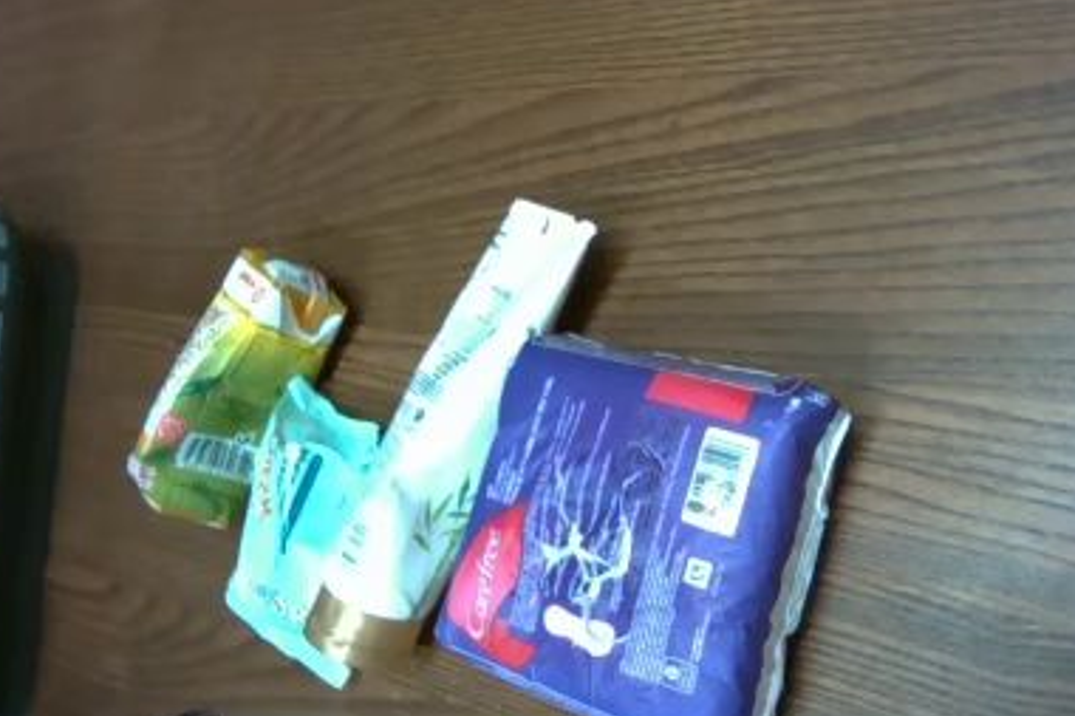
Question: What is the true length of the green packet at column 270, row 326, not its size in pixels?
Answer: 13.5 centimeters.

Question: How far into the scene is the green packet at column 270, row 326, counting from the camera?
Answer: 43.1 centimeters.

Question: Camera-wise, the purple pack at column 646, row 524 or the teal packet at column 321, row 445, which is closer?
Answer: The purple pack.

